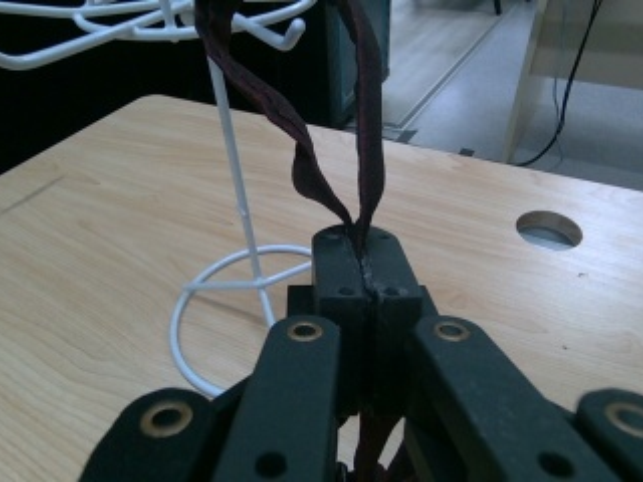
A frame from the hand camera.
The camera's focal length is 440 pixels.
Q1. camera to point (354, 308) longer than camera to point (137, 223)?
A1. No.

Q2. how far past point (286, 378) is point (326, 113), depth-wise
Give it in cm.
A2. About 169.3 cm.

Q3. Are the camera and point (123, 235) separated by more than 30 cm?
A3. Yes.

